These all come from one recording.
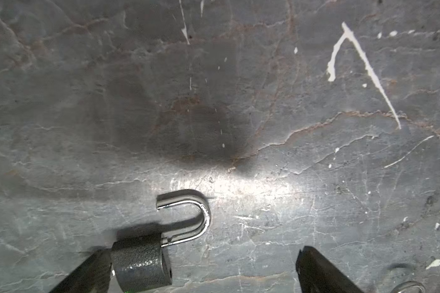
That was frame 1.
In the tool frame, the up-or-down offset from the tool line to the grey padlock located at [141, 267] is 0.03m down.
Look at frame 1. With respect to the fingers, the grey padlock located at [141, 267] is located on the left.
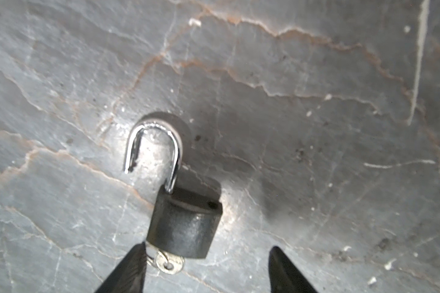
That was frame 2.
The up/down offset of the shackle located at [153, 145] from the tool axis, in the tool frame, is 0.04m up.
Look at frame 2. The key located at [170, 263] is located 0.04m from the end effector's fingertips.
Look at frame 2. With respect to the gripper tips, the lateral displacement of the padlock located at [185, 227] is 0.01m left.
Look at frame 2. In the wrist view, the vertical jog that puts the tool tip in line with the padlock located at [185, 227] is 0.01m up.
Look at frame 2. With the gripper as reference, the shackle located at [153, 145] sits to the left.
